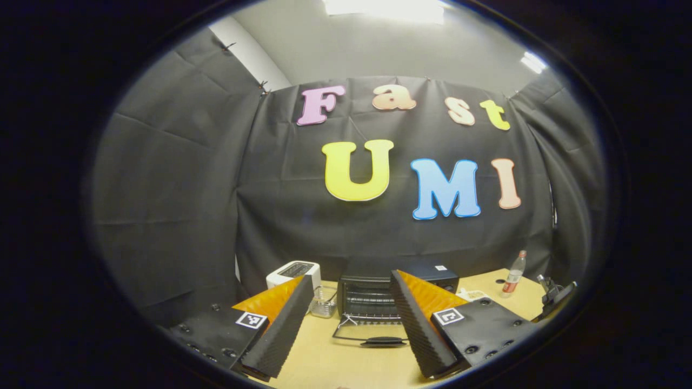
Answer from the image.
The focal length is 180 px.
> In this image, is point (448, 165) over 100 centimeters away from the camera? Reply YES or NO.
NO
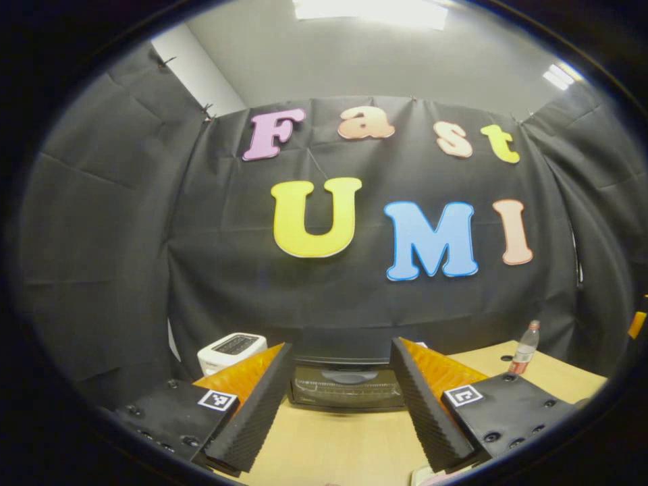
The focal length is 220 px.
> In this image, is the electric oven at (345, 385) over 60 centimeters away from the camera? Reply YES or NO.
NO
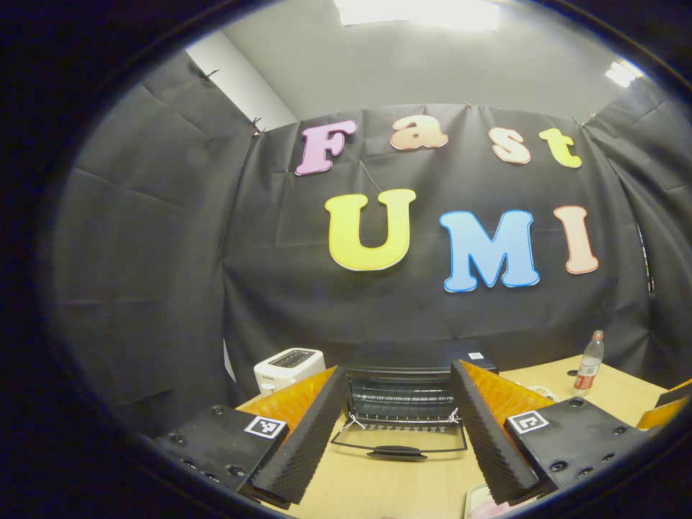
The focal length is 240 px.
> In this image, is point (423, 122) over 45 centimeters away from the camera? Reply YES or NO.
YES
